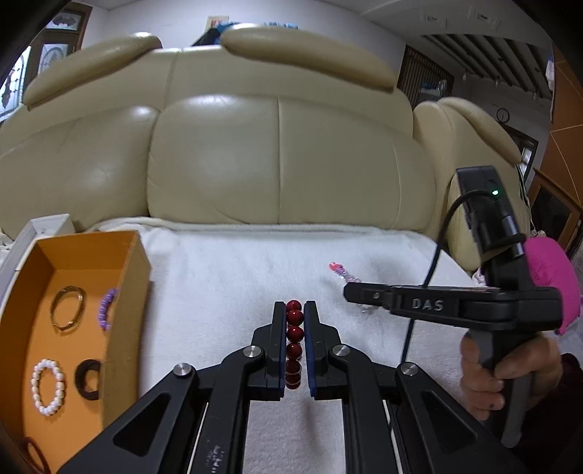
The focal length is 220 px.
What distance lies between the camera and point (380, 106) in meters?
0.504

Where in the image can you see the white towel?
[233, 277]

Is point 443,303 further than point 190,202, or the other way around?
point 190,202

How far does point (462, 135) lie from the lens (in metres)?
0.473

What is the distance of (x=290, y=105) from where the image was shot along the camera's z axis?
1.232ft

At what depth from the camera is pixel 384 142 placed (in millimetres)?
435

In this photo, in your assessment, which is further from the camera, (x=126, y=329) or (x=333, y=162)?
(x=333, y=162)

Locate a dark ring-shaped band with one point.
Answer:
(87, 379)

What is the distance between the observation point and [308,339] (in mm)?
90

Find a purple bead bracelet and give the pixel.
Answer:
[106,308]

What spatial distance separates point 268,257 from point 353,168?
239mm

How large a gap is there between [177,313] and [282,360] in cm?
18.3

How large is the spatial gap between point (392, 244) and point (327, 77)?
0.445 metres

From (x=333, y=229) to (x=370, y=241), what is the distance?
7.3cm

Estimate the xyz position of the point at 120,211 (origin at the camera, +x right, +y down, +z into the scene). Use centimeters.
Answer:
(-31.6, -7.1, 32.0)

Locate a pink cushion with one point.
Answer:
(554, 277)

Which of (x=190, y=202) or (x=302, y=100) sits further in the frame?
(x=302, y=100)

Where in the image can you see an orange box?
(73, 263)

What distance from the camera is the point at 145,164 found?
0.335 m

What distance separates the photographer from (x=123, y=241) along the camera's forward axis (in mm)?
202

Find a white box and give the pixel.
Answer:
(47, 228)

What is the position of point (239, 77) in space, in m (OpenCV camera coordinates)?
(-0.120, -0.398, 0.395)

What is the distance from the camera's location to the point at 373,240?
408 millimetres
